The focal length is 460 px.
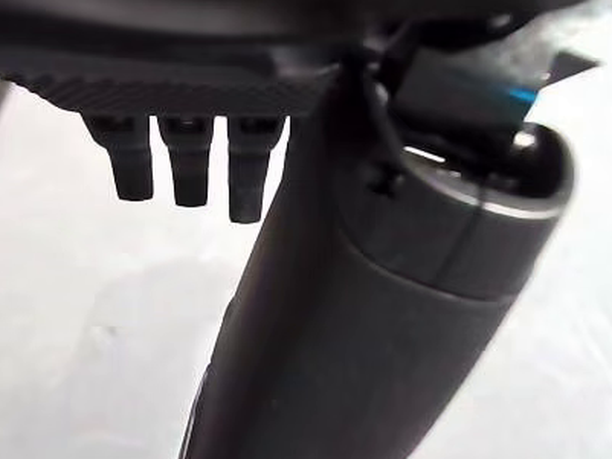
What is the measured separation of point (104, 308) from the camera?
0.396 metres

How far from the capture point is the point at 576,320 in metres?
0.239

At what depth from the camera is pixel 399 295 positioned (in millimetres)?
57

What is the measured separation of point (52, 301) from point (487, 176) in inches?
18.81

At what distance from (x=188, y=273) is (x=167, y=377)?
0.083 metres

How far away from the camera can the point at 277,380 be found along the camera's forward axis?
0.218 feet

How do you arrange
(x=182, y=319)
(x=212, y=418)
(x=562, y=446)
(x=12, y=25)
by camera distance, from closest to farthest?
(x=12, y=25), (x=212, y=418), (x=562, y=446), (x=182, y=319)

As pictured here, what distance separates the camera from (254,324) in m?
0.067

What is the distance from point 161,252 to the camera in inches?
15.51

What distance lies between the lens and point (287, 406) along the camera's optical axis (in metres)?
0.068

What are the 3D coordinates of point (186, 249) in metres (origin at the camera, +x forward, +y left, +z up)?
(0.380, 0.102, -0.017)

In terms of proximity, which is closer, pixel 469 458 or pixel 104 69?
pixel 104 69

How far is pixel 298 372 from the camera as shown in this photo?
6.5cm

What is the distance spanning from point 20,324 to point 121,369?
175 mm

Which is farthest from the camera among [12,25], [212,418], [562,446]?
[562,446]

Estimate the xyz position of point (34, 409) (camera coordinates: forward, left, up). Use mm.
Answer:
(380, 244, -163)

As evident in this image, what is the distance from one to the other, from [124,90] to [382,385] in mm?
59

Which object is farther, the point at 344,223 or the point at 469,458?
the point at 469,458

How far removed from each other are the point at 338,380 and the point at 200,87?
4.9cm

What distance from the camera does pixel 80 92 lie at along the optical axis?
0.070 meters

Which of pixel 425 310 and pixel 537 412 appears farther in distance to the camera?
pixel 537 412

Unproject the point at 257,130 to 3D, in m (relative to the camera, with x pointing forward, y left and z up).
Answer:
(0.132, 0.014, 0.028)

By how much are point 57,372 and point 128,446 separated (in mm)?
122
